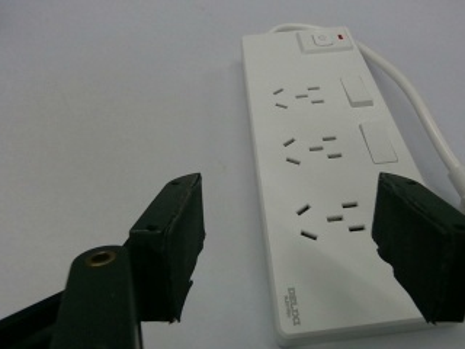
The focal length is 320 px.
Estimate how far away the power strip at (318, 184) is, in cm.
17.1
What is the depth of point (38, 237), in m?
0.179
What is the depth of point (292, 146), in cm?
18.1
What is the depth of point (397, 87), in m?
0.243
